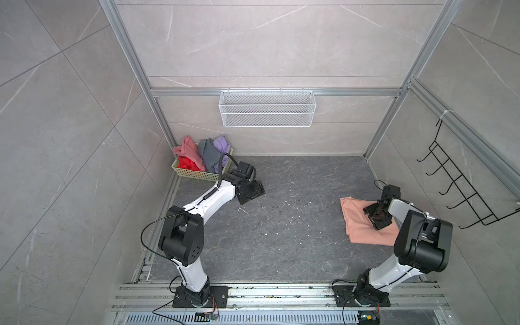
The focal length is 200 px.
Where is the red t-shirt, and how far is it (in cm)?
(183, 162), 101.1 cm
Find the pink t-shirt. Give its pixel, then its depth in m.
(188, 149), 1.067 m
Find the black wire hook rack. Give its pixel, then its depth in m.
(471, 204), 0.655 m
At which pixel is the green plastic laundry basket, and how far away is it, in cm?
(201, 175), 106.5 cm
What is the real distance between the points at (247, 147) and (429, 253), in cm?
97.2
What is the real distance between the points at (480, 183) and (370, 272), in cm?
45.6
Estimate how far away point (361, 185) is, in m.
1.10
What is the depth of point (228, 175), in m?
0.67
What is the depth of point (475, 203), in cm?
65.1
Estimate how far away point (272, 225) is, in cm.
94.5
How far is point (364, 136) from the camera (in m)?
1.17
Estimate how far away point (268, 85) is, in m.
0.92
